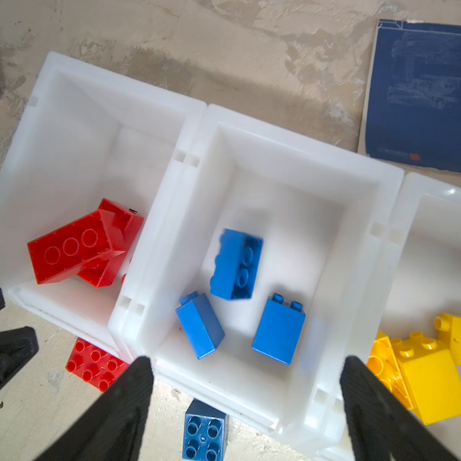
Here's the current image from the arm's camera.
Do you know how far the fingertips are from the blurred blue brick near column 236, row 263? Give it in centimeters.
The fingertips are 10.6 cm from the blurred blue brick near column 236, row 263.

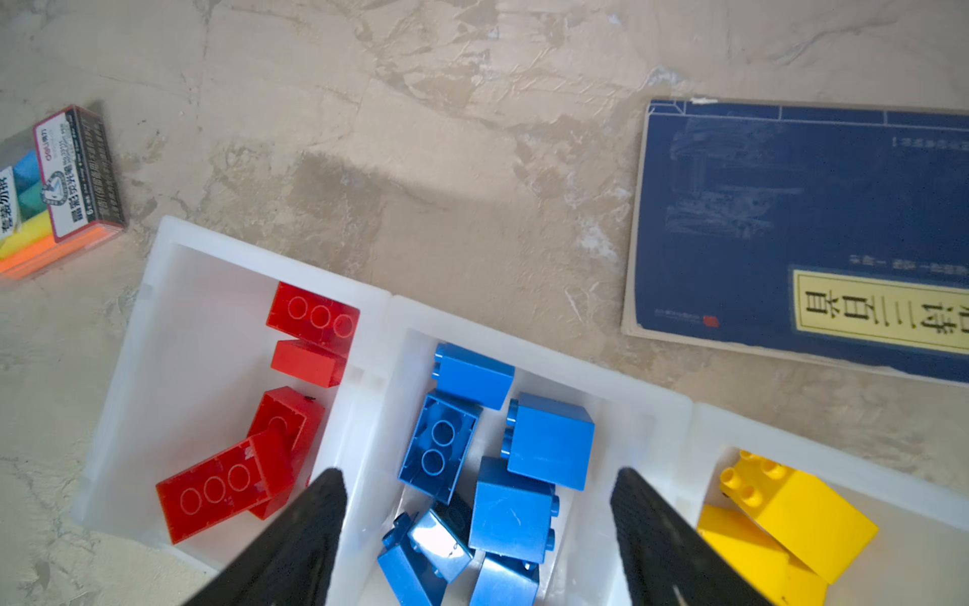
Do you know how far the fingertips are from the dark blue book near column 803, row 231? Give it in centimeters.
The fingertips are 20.9 cm from the dark blue book near column 803, row 231.

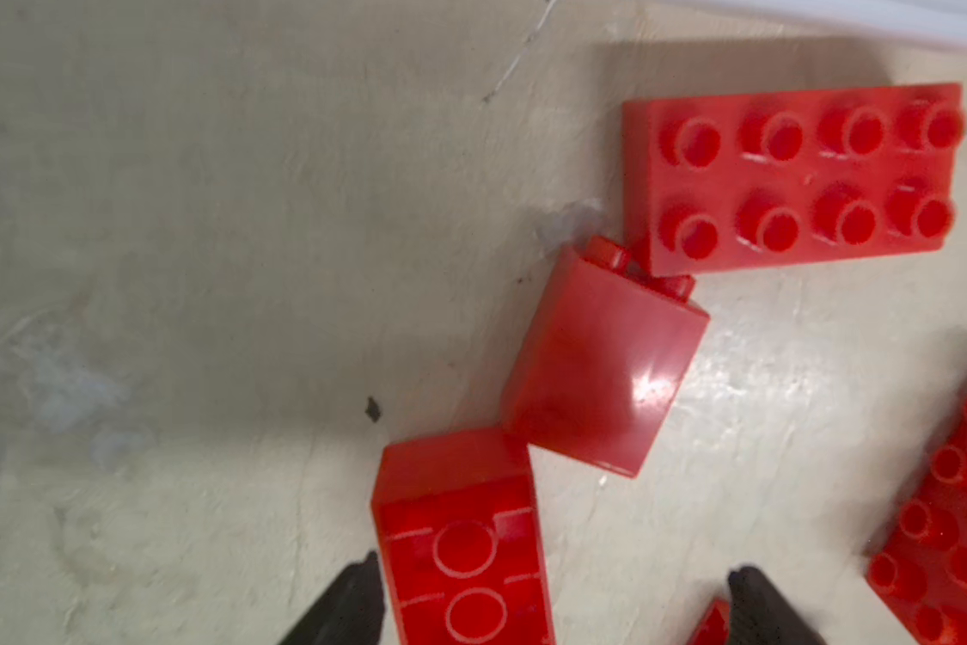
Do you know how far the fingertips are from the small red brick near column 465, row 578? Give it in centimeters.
The fingertips are 3.1 cm from the small red brick near column 465, row 578.

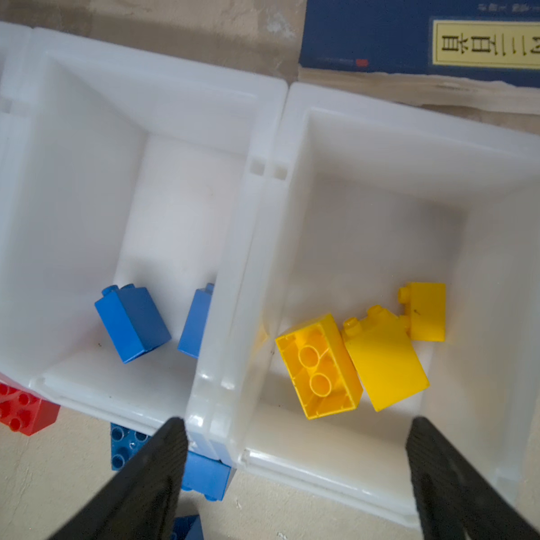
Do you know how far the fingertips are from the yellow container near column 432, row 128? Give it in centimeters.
The fingertips are 11.7 cm from the yellow container near column 432, row 128.

